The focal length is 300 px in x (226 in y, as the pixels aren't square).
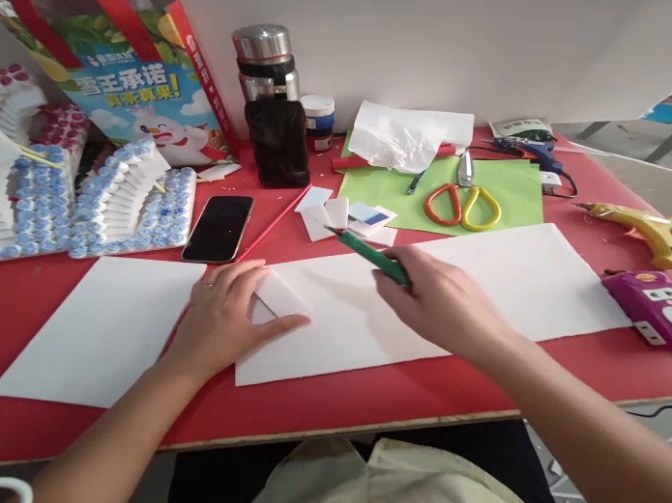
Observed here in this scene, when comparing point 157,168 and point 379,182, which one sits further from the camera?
point 379,182

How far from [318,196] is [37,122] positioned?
45.5 centimetres

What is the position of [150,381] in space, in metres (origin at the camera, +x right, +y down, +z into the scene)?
(-0.161, 0.148, 0.273)

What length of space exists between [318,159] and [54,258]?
437mm

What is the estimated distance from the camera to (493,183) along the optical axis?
466mm

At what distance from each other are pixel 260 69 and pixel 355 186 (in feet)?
0.81

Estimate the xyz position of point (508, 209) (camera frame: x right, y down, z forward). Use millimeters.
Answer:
(253, -83, 443)

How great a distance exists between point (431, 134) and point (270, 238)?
34.9cm

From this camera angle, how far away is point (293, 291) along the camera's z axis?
0.36 meters

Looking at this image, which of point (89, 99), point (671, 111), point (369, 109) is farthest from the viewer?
point (671, 111)

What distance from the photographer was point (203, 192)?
465mm

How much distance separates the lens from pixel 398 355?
1.057 feet

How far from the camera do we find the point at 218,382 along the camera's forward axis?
1.002ft

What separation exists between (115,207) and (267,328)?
0.31 metres

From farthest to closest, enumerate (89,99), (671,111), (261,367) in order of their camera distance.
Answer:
(671,111) → (89,99) → (261,367)

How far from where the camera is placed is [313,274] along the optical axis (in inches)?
15.03

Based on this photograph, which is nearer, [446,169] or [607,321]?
[607,321]

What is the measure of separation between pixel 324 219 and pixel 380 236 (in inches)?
3.34

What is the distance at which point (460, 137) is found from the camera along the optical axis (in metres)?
0.49

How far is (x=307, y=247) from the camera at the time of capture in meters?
0.41

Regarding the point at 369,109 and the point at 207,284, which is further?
the point at 369,109

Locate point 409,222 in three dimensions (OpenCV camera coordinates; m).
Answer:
(0.104, -0.056, 0.426)

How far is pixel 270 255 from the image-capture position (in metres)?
0.40
